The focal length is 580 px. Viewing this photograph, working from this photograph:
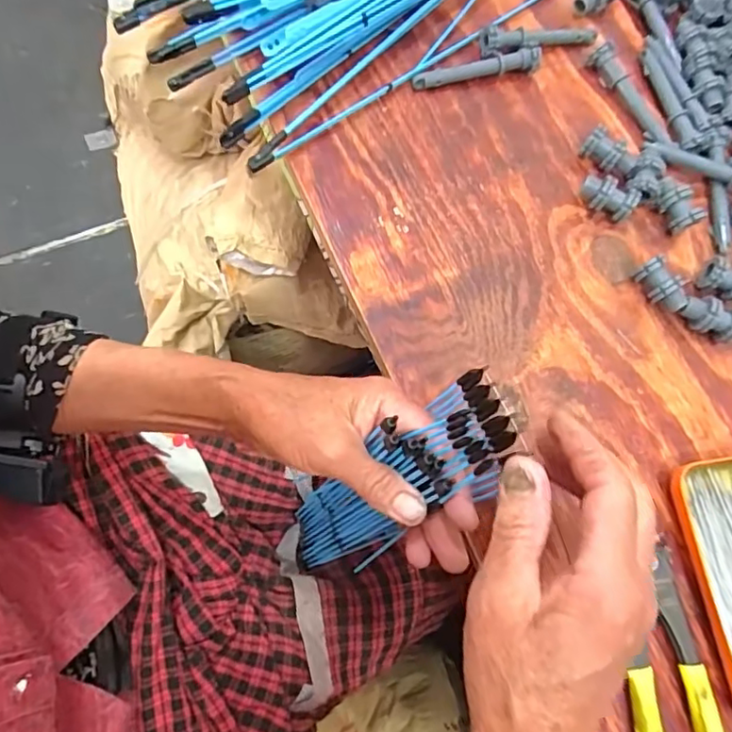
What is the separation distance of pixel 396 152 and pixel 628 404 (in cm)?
23.3

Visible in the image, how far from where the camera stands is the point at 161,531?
0.485 metres

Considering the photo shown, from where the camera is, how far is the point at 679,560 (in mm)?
352

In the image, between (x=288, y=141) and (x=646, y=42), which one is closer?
(x=288, y=141)

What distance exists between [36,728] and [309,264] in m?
0.536

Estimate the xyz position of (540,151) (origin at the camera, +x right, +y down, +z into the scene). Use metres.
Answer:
(0.128, -0.158, 0.426)

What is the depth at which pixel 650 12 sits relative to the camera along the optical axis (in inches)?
18.55

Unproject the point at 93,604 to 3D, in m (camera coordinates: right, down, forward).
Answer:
(-0.191, 0.167, 0.406)

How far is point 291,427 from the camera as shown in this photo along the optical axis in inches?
12.17

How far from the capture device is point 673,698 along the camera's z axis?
33.1 centimetres

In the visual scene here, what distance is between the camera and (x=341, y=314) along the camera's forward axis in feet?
2.440

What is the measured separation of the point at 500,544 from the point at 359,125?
30.4cm

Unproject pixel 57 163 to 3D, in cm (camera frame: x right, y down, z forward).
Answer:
(-65.2, -42.7, 122.1)

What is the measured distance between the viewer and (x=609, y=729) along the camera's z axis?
0.321 meters

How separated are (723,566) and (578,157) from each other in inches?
11.43

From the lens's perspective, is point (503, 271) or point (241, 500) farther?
point (241, 500)

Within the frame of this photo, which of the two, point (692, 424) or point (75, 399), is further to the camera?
point (692, 424)

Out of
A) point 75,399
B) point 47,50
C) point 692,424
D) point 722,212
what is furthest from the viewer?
point 47,50

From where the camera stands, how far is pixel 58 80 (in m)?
1.321

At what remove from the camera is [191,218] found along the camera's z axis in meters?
0.845

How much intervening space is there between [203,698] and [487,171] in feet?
1.457

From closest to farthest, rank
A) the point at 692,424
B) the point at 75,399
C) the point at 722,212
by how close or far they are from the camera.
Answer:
the point at 75,399
the point at 692,424
the point at 722,212

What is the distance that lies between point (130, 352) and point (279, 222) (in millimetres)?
346
